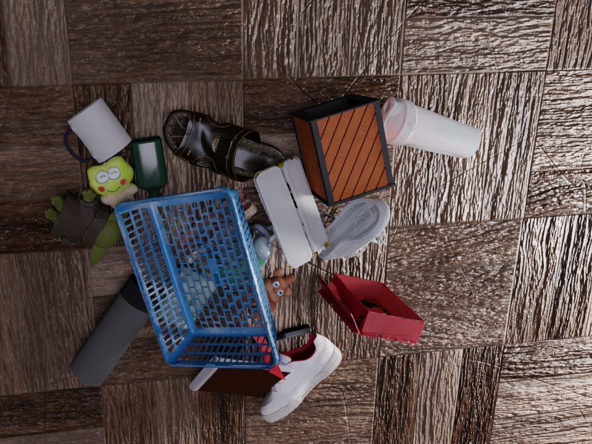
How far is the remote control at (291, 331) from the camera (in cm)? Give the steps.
Opposite edges: (275, 337), (311, 328)
Actual size across the line of sight ≈ 8.6 cm
Size in pixels = √((311 - 275)² + (337 - 328)²) = 37 px
Focal length ≈ 570 px
Depth = focal length · actual size / size in pixels = 570 · 8.6 / 37 = 132.5 cm
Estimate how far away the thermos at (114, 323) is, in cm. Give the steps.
Opposite edges: (140, 292), (80, 382)
Actual size across the line of sight ≈ 23.0 cm
Size in pixels = √((140 - 80)² + (382 - 292)²) = 108 px
Depth = focal length · actual size / size in pixels = 570 · 23.0 / 108 = 121.4 cm
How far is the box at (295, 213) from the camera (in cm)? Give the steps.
Opposite edges: (271, 166), (308, 261)
Actual size across the line of sight ≈ 20.7 cm
Size in pixels = √((308 - 271)² + (261 - 166)²) = 102 px
Depth = focal length · actual size / size in pixels = 570 · 20.7 / 102 = 115.7 cm
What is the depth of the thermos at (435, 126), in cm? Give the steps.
Opposite edges: (382, 118), (480, 138)
Actual size across the line of sight ≈ 20.8 cm
Size in pixels = √((480 - 382)² + (138 - 118)²) = 100 px
Depth = focal length · actual size / size in pixels = 570 · 20.8 / 100 = 118.6 cm
